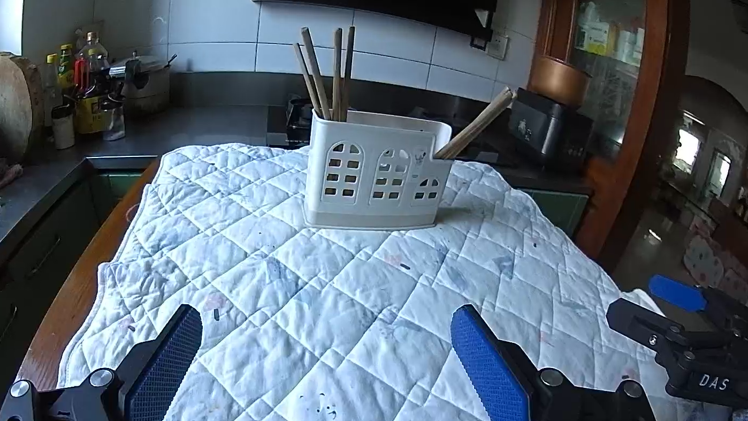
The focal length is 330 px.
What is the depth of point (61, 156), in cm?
60.1
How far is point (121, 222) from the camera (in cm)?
39.5
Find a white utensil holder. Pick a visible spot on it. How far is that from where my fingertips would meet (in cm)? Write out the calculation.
Where the fingertips would meet: at (325, 303), depth ≈ 13.1 cm
White utensil holder: at (374, 173), depth ≈ 39.7 cm
Ahead = object depth − fingertip depth = 39.7 − 13.1 = 26.6 cm
Right of the fingertips ≈ 5.9 cm
Down from the fingertips ≈ -8.7 cm
Total distance = √(ahead² + right² + down²) = √(26.6² + 5.9² + (-8.7)²) = 28.6 cm
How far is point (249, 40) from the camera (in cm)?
100.4
